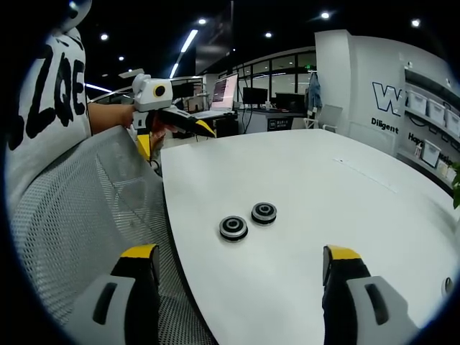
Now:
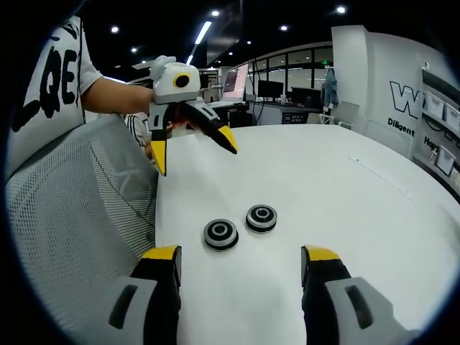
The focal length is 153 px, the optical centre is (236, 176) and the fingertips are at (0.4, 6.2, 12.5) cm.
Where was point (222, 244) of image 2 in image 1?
[236, 235]
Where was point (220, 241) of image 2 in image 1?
[234, 233]
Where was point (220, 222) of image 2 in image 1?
[232, 218]
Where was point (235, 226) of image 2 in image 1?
[244, 220]
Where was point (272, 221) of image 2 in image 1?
[272, 215]
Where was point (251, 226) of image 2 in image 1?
[256, 219]
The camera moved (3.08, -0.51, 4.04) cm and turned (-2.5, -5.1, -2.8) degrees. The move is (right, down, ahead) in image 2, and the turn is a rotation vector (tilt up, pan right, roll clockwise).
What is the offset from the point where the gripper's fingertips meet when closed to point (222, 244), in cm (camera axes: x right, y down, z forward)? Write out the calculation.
Match in image 1: (236, 235)
Lens distortion: small
With the camera's turn undone = (236, 235) rotated by (2.5, 5.1, 2.8) degrees = (247, 228)
Shift in x = 247 − 222 = 25 px
Pixels from centre = 247 − 236 = 11 px
Depth = (focal length × move right − pixels from centre × move ahead) / shift = (153 × 3.08 − 11 × 4.04) / 25 = (471.24 − 44.44) / 25 = 426.8 / 25 = 17.1 cm
Right of the camera ≈ -1.7 cm
Down from the camera ≈ 8.3 cm
From the fingertips = (right, down, depth) − fingertips = (-1.7, 8.3, 17.1) − (0.4, 6.2, 12.5) = (-2.1, 2.1, 4.6) cm
Is that point where the fingertips would close? no
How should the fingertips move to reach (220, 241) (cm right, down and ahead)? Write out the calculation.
Match in image 1: (234, 233)
Lens distortion: small
With the camera's turn undone = (234, 233) rotated by (2.5, 5.1, 2.8) degrees = (245, 226)
Shift in x = 245 − 220 = 25 px
Pixels from centre = 245 − 236 = 9 px
Depth = (focal length × move right − pixels from centre × move ahead) / shift = (153 × 3.08 − 9 × 4.04) / 25 = (471.24 − 36.36) / 25 = 434.88 / 25 = 17.4 cm
Right of the camera ≈ -2.0 cm
Down from the camera ≈ 7.9 cm
From the fingertips = (right, down, depth) − fingertips = (-2.0, 7.9, 17.4) − (0.4, 6.2, 12.5) = (-2.4, 1.7, 4.9) cm
Is that point where the fingertips would close? no
